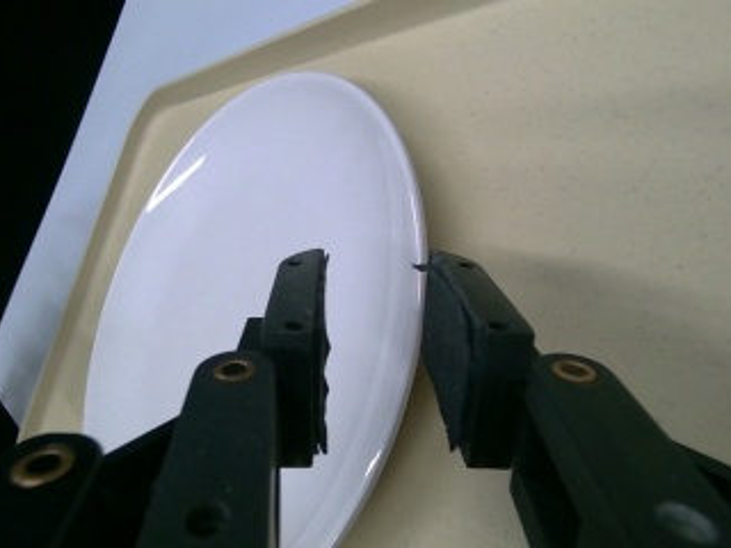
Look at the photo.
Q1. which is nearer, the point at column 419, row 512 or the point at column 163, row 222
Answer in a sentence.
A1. That would be the point at column 419, row 512.

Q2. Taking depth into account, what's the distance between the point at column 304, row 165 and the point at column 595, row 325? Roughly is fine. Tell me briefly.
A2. Estimated: 5 inches.

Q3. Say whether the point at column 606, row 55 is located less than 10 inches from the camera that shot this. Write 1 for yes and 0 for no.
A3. 1

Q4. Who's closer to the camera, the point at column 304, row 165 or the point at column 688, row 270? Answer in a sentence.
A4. That would be the point at column 688, row 270.

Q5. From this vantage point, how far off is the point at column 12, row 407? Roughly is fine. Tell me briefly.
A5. Roughly 14 inches from the viewpoint.

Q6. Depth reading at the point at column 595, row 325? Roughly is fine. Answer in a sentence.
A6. It's roughly 4 inches from the lens.

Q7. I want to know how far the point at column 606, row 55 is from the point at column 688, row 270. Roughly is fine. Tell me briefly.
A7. Around 2 inches.

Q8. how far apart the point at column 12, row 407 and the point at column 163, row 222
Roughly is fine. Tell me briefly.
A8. approx 10 inches

